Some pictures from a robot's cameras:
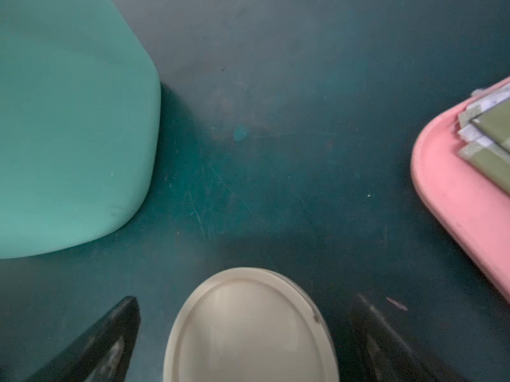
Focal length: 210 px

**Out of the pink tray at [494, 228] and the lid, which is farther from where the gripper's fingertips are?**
The pink tray

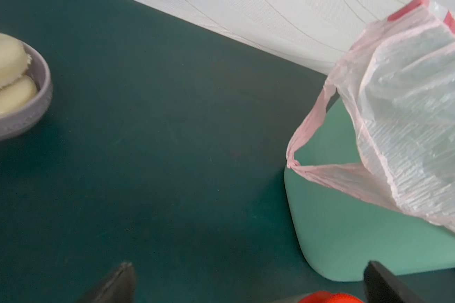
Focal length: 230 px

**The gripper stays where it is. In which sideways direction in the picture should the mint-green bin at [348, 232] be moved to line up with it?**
Left

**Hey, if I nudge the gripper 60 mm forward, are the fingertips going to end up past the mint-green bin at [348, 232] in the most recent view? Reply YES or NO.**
NO

